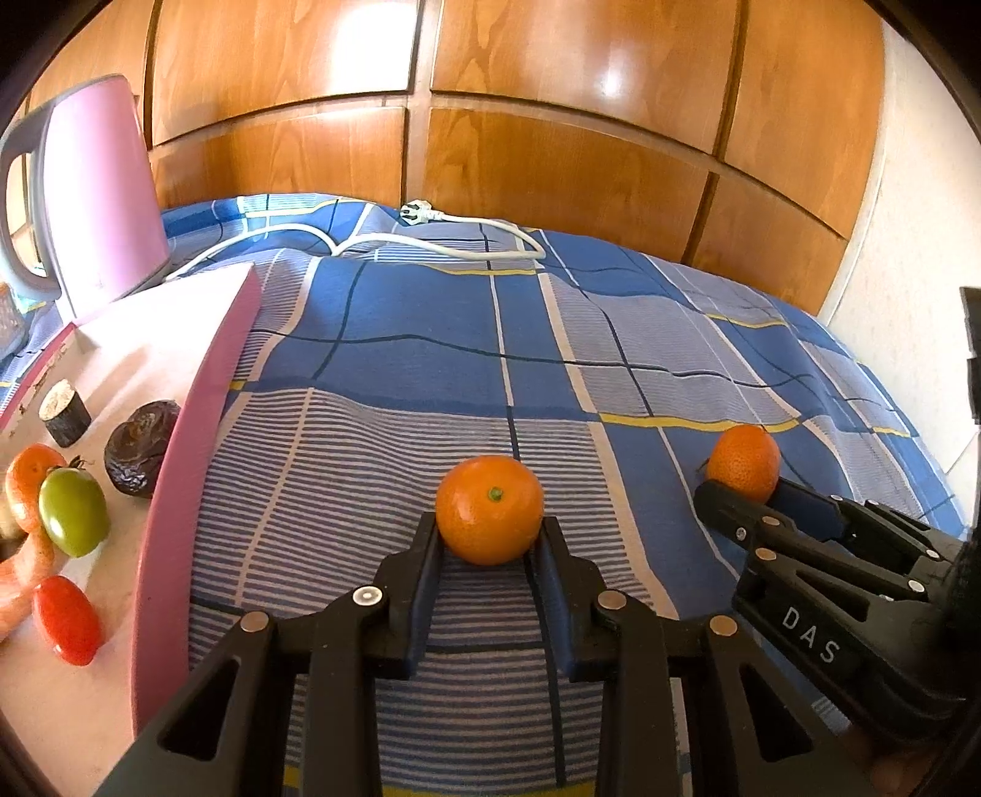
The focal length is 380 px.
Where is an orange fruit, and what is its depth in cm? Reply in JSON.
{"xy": [488, 502], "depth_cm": 9.9}
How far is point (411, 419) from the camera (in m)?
0.16
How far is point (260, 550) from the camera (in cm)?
10.4
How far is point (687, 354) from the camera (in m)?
0.24
